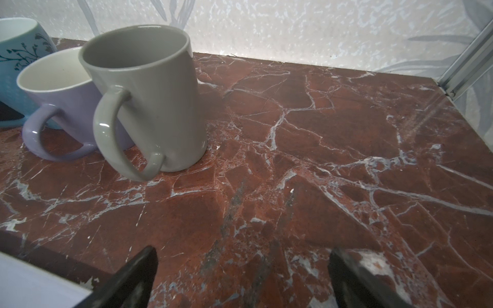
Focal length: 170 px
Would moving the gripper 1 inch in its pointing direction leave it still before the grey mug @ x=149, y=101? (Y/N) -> Y
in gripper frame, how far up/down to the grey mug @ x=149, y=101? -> Up: 0.06 meters
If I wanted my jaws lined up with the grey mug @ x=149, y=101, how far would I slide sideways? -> Left: 0.07 meters
